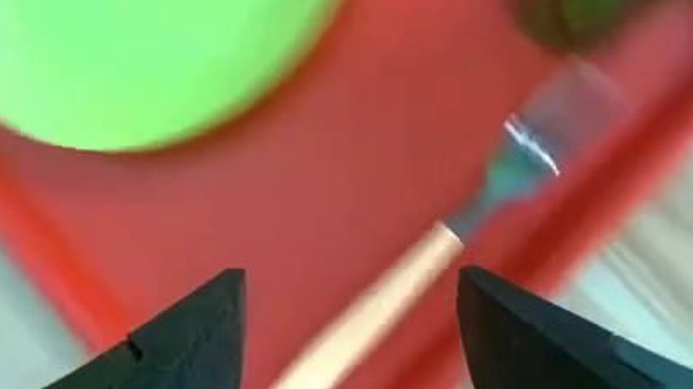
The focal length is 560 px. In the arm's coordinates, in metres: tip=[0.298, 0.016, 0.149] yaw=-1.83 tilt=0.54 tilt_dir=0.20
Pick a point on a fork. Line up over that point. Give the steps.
Fork: at (371, 314)
Spot straight below the gripper: (415, 273)
Gap right in the picture ≈ -0.020 m
Gap up in the picture ≈ -0.019 m
Picture right, in the arm's axes = (cos(yaw), sin(yaw)) = (cos(-1.83), sin(-1.83)) = (-0.256, -0.967)
Picture up, in the arm's axes = (-sin(yaw), cos(yaw)) = (0.967, -0.256)
Move = gap right × picture right + gap up × picture up = -0.020 × (-0.256, -0.967) + (-0.019) × (0.967, -0.256) = (-0.013, 0.024) m
Goal = tip + move = (0.298, 0.016) + (-0.013, 0.024) = (0.285, 0.040) m
Distance to move = √((-0.013)² + 0.024²) = 0.027 m
Already lined up (within 0.02 m)? 0.027 ≥ 0.02, so no
